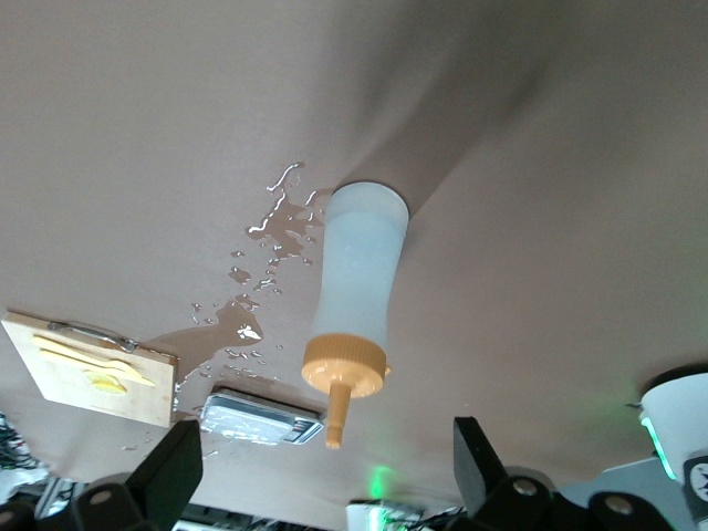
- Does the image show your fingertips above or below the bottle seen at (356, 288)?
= below
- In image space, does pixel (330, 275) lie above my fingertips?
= yes
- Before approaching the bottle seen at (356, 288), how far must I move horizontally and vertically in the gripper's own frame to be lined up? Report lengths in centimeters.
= 1.2 to the right, then 3.0 up
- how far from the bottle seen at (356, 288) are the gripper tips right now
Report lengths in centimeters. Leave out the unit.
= 13.7
